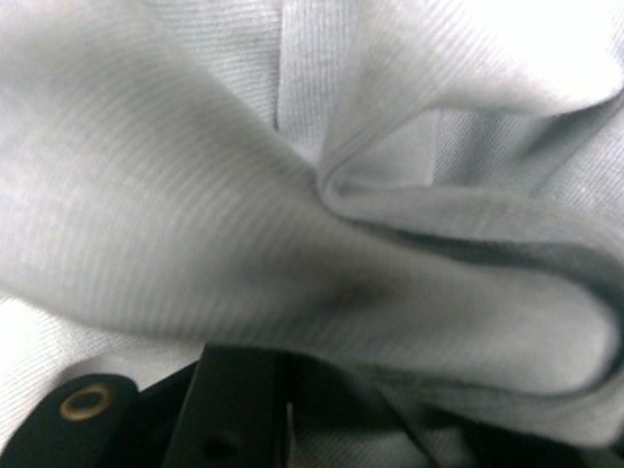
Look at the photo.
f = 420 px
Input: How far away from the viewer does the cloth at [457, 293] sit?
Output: about 69 millimetres
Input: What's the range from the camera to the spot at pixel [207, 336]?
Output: about 76 millimetres
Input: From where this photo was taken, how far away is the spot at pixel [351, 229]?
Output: about 71 millimetres
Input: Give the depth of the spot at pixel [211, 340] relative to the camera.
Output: about 77 millimetres
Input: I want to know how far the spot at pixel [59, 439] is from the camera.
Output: about 57 millimetres
